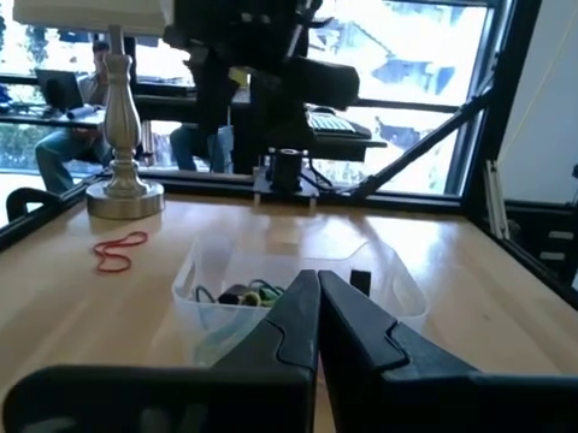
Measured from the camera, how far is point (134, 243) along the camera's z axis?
20.61 inches

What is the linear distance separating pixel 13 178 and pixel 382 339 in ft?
11.589

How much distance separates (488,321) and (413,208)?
356 mm

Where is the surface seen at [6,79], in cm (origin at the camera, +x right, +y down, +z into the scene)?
(-171.6, -83.1, 227.2)

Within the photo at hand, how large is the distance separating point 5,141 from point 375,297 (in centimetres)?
330.9

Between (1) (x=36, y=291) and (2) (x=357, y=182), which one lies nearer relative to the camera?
(1) (x=36, y=291)

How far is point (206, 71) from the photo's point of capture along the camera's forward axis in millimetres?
337

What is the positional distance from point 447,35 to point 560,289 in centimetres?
231.2

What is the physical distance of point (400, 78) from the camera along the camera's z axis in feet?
8.085

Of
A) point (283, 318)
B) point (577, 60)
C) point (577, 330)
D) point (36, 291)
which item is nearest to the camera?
point (283, 318)

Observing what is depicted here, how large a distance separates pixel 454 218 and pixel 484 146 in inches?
5.59

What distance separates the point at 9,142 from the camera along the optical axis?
109.83 inches

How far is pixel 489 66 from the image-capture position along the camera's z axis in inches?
29.57

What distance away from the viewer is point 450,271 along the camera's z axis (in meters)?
0.539

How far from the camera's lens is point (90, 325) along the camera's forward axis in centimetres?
35.7

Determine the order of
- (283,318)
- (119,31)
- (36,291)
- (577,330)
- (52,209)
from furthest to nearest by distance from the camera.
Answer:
(52,209)
(119,31)
(577,330)
(36,291)
(283,318)

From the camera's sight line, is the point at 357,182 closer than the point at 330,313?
No

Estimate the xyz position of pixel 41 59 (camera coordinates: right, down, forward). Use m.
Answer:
(-1.649, -1.047, 2.506)

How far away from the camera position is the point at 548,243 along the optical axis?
2.654 ft

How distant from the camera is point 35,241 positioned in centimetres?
50.3

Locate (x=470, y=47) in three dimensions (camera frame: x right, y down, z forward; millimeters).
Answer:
(1103, -1032, 2431)

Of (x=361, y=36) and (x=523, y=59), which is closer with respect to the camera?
(x=523, y=59)

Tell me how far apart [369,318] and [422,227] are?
64.6cm
